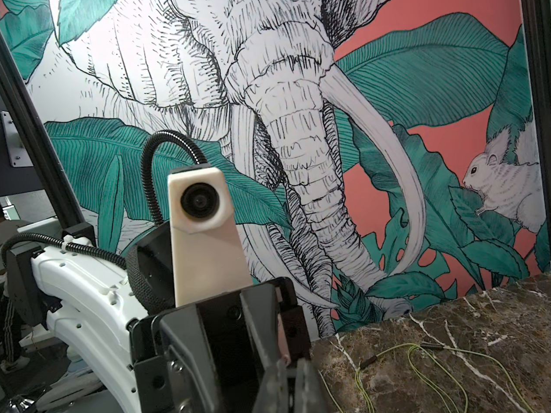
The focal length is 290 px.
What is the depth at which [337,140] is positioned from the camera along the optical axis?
1.969ft

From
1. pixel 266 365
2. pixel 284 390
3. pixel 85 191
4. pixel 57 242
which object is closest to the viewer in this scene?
pixel 284 390

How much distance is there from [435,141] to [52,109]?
782 mm

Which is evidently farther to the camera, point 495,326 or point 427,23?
point 427,23

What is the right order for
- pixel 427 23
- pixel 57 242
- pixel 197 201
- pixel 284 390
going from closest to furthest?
pixel 284 390 → pixel 197 201 → pixel 57 242 → pixel 427 23

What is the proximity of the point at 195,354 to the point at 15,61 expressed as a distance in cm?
73.8

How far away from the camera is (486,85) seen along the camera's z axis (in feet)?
1.873

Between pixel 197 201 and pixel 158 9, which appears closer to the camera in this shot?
pixel 197 201

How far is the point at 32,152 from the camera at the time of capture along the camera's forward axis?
609 millimetres

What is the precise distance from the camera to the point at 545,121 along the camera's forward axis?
56.7 cm

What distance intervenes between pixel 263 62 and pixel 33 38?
1.452ft

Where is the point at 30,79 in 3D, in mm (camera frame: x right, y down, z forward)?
(-481, -234, 600)

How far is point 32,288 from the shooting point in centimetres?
36.9

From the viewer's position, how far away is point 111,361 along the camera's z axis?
37.3 centimetres

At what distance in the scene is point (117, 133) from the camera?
0.616 m

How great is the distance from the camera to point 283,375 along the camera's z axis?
8.7 cm

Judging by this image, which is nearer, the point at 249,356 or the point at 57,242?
the point at 249,356

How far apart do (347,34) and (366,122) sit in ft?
0.523

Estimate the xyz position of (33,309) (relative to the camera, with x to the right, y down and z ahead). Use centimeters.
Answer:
(-30.1, 12.0, 37.7)

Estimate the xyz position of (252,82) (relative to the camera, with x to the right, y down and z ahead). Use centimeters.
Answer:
(-4.3, -22.8, 58.2)

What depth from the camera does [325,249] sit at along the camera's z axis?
653 millimetres

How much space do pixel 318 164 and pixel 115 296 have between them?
428 millimetres

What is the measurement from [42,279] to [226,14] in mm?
499
